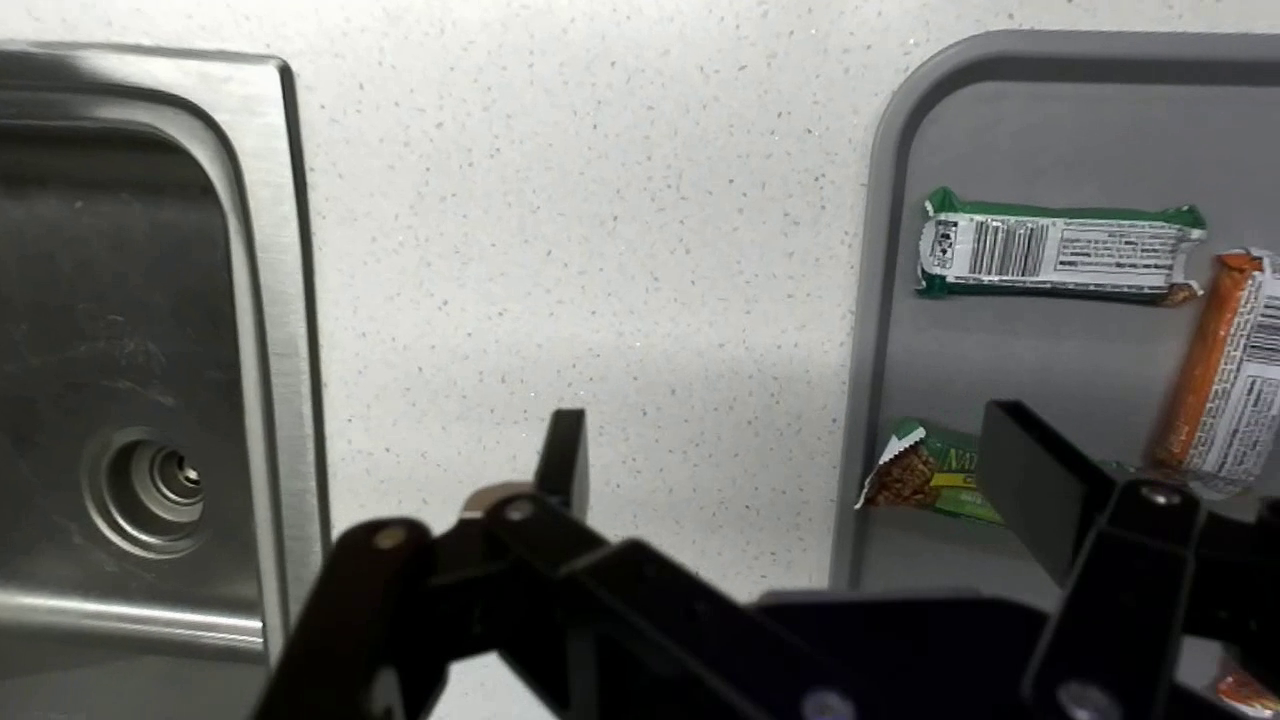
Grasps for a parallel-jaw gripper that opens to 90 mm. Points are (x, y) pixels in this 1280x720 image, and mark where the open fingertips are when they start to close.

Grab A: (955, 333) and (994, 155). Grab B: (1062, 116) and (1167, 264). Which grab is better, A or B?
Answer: A

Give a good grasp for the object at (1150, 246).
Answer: [[1047, 306], [1070, 184]]

